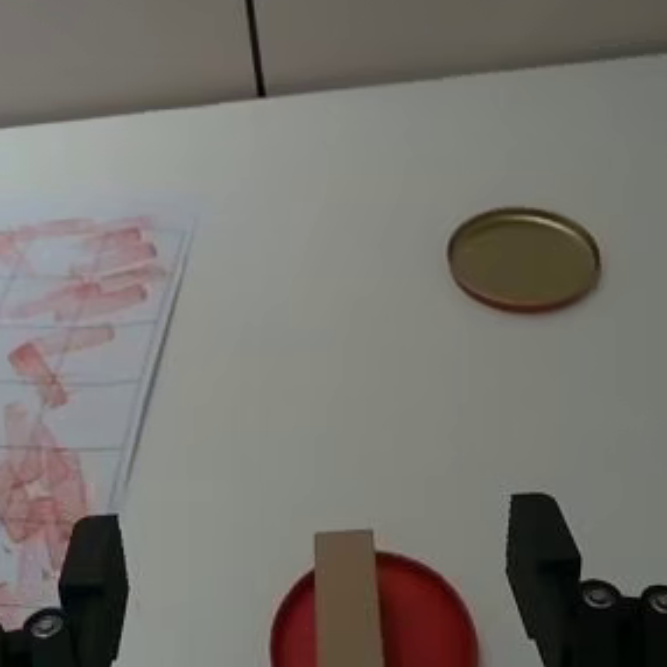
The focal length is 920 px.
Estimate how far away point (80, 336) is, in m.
0.393
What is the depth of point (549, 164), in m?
0.450
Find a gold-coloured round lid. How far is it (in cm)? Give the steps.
Position in the image: (523, 257)
Edge pixels: (448, 261), (600, 261)
Span in the image = 600 - 448 = 152 px
Physical span ≈ 6.4 cm
Depth = focal length · physical span / span in the image = 920 · 6.4 / 152 = 38.7 cm
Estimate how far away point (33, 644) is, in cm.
14.3
